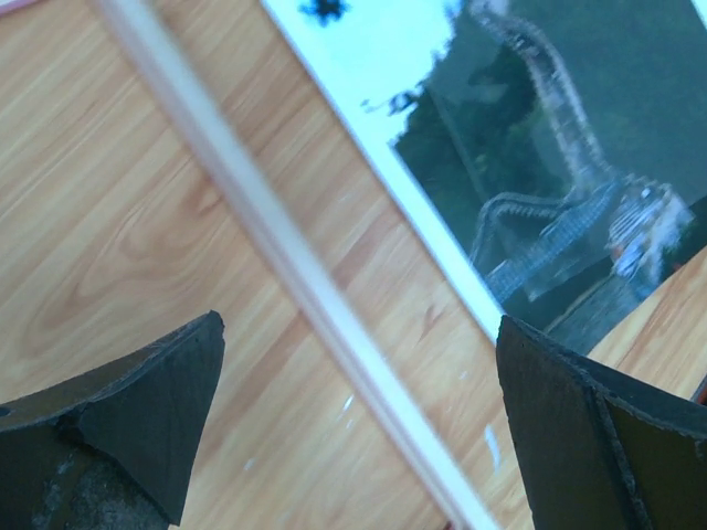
Q: If I'm looking through this camera, how far away is the point at 422,290, in cm? Round it.
A: 31 cm
Q: How much distance separates the camera from the point at 656,396, in cm? Round it.
A: 9 cm
Q: Is the point at 654,425 further away from the camera than the point at 533,34?
A: no
